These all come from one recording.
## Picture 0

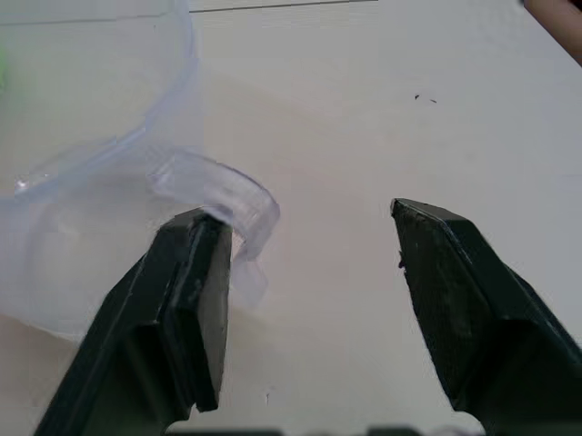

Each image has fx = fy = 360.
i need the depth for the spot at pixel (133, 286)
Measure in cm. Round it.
Looks like 6 cm.
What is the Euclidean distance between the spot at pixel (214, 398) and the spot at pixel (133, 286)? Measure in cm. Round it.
Somewhere around 3 cm.
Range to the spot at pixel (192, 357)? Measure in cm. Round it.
The spot at pixel (192, 357) sits about 6 cm away.
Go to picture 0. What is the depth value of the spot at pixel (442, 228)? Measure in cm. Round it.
The spot at pixel (442, 228) sits about 7 cm away.
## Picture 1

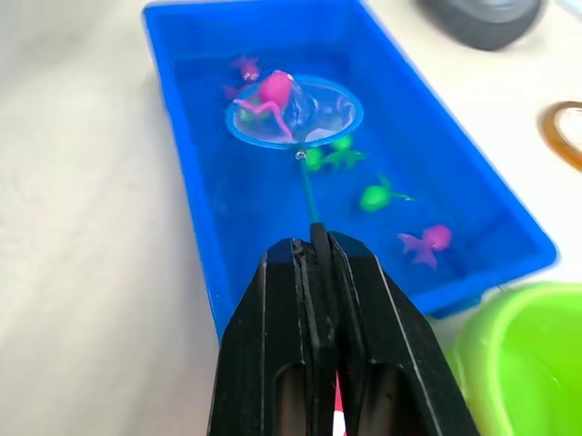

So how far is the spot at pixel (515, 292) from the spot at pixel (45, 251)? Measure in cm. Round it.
My estimate is 28 cm.
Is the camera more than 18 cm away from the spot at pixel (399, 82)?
Yes.
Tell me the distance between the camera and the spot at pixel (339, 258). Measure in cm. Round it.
Looks like 7 cm.
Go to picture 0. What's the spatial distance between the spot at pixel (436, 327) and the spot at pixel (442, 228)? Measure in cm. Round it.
About 2 cm.
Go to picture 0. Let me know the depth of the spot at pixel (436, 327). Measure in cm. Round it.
It's roughly 7 cm from the lens.
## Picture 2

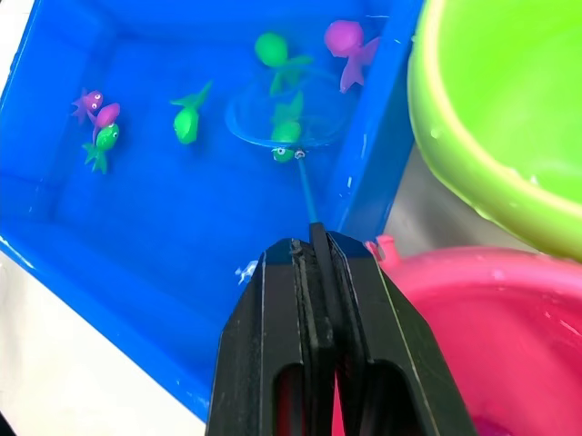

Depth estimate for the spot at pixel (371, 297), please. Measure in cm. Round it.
Roughly 6 cm from the viewpoint.
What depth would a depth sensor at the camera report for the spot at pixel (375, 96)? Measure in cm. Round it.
Estimated at 12 cm.
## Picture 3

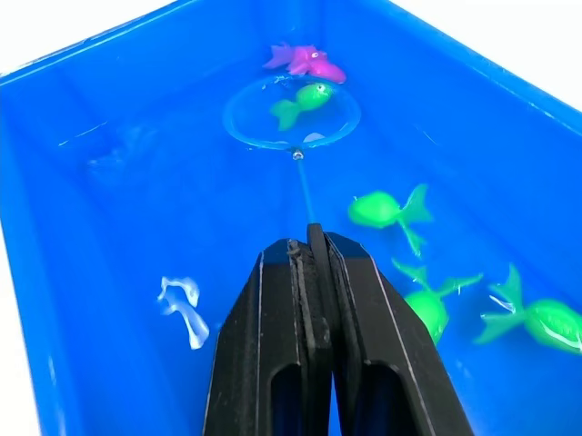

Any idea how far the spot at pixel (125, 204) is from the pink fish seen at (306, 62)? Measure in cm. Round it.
Estimated: 14 cm.
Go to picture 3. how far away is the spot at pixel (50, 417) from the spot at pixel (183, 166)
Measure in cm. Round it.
Best guess: 14 cm.
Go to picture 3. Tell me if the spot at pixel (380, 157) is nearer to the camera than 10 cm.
No.
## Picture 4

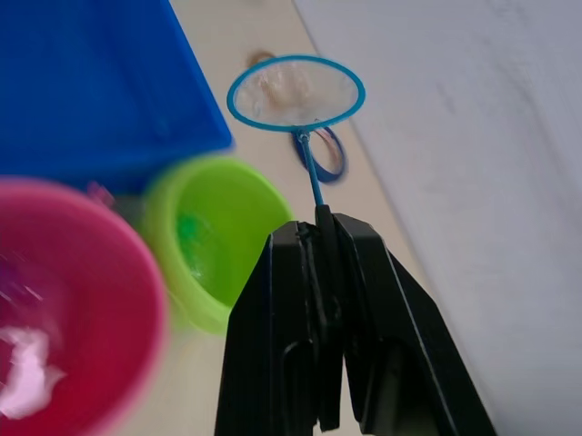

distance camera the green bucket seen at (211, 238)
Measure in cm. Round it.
I'd say 27 cm.
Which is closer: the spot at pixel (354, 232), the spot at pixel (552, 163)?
The spot at pixel (354, 232) is closer.
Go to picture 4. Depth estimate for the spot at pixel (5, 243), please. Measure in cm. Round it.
About 18 cm from the camera.
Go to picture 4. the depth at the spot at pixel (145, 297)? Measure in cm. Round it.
Estimated at 18 cm.
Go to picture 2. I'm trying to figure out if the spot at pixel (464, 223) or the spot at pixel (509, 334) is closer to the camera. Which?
It's the spot at pixel (509, 334).
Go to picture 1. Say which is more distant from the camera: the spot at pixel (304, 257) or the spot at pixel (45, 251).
The more distant is the spot at pixel (45, 251).
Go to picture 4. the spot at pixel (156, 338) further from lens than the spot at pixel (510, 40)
No.
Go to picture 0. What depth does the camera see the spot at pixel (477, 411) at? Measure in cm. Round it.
I'd estimate 7 cm.
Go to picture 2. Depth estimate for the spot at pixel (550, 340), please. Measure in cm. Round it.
Depth: 13 cm.
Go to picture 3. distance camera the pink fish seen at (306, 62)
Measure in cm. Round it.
The camera is 22 cm from the pink fish seen at (306, 62).
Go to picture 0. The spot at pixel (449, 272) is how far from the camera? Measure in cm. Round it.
Roughly 7 cm.
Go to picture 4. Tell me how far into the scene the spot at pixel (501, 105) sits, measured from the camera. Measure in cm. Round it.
I'd estimate 53 cm.
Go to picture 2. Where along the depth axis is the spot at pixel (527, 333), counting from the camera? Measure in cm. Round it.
Its depth is about 14 cm.
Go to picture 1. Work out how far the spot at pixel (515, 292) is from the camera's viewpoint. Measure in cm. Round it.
The spot at pixel (515, 292) sits about 18 cm away.
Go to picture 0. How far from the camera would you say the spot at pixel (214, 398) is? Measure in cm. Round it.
I'd say 7 cm.
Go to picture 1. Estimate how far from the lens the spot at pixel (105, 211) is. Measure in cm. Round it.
Around 25 cm.
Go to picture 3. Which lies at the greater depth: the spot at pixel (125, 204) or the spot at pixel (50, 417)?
The more distant is the spot at pixel (125, 204).
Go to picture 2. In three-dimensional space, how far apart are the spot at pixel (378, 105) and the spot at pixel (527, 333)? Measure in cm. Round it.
roughly 11 cm
